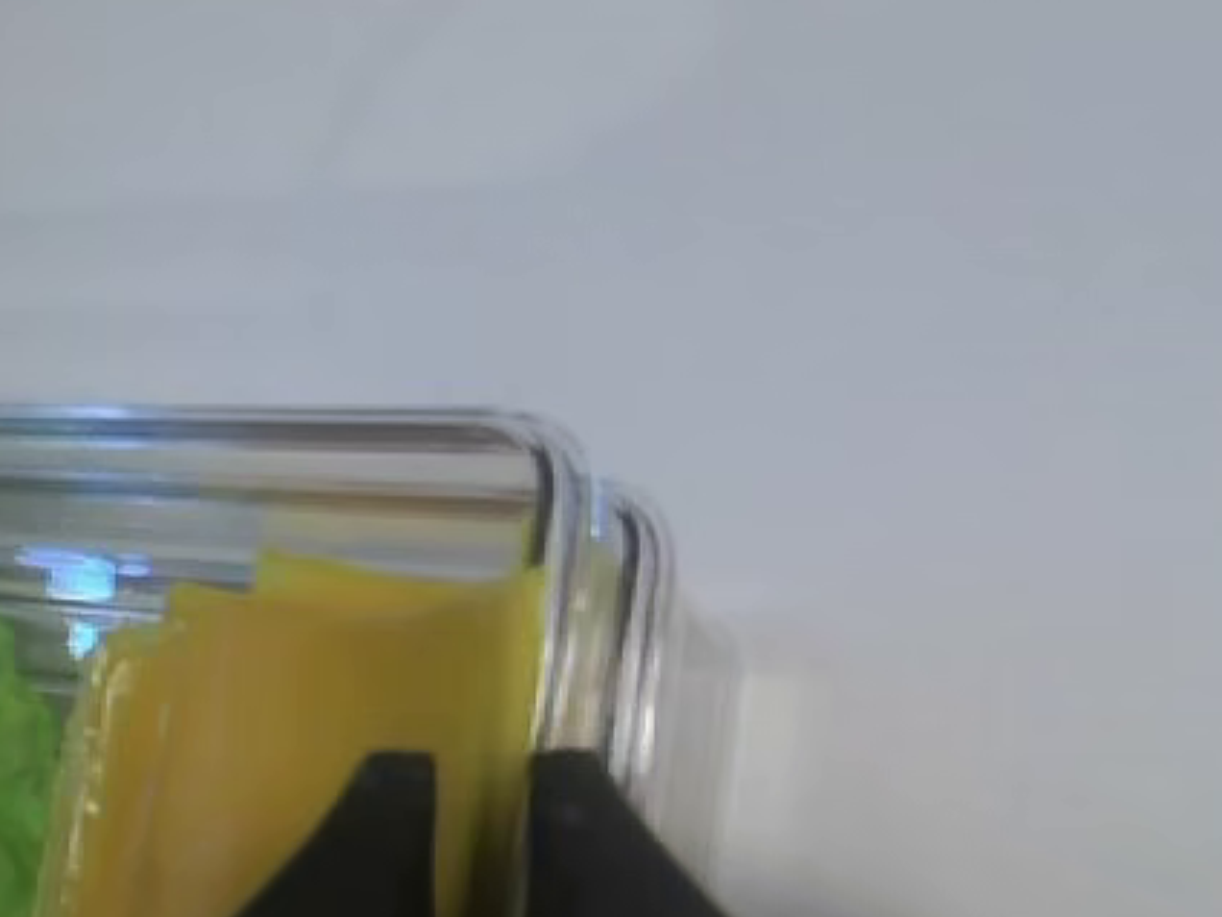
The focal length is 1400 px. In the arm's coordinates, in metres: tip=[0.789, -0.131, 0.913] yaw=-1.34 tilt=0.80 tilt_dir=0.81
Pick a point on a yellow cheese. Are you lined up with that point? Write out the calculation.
Yellow cheese: pixel (309, 742)
Going straight down, the gripper lands at: (753, 889)
Error right in the image ≈ -0.040 m
Error up in the image ≈ 0.017 m
Image right, in the arm's axes = (cos(yaw), sin(yaw)) = (cos(-1.34), sin(-1.34)) = (0.229, -0.973)
Image up, in the arm's axes = (-sin(yaw), cos(yaw)) = (0.973, 0.229)
Move = error right × image right + error up × image up = -0.040 × (0.229, -0.973) + 0.017 × (0.973, 0.229) = (0.007, 0.043) m
Target = tip + move = (0.789, -0.131) + (0.007, 0.043) = (0.796, -0.088) m
Distance to move = √(0.007² + 0.043²) = 0.044 m
Lined up (within 0.02 m)? 0.044 ≥ 0.02, so no
